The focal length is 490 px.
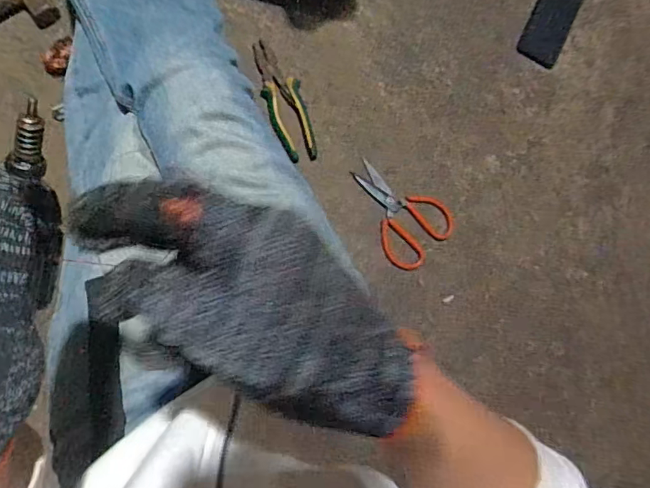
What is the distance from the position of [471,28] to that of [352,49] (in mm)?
196

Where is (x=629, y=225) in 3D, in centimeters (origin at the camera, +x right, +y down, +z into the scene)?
(52.9, -3.2, 88.3)

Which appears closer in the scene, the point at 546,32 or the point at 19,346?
the point at 19,346

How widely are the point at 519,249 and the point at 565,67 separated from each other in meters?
0.303

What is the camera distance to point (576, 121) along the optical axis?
826 millimetres

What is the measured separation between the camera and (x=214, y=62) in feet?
1.624

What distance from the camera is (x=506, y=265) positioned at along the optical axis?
2.696ft

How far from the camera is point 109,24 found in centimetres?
54.9

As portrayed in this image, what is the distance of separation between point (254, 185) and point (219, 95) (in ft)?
0.313

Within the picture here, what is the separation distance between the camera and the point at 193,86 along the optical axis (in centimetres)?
47.7

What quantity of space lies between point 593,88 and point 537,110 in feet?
0.310

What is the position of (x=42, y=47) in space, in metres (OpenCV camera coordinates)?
(-0.420, -0.292, 0.701)

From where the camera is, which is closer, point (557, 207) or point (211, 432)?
point (211, 432)

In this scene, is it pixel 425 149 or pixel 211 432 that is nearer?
pixel 211 432

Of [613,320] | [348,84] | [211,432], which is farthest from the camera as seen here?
[613,320]

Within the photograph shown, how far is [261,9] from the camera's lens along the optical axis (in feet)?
2.506

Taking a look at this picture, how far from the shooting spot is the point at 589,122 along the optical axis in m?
0.831

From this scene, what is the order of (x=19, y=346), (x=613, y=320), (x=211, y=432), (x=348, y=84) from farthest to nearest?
1. (x=613, y=320)
2. (x=348, y=84)
3. (x=211, y=432)
4. (x=19, y=346)

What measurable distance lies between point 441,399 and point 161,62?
16.36 inches

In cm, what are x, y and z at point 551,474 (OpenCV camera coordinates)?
(13.3, 13.6, 29.6)

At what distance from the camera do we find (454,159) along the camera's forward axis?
2.680 feet

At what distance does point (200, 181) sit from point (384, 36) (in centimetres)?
46.3

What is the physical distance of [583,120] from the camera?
83.1cm
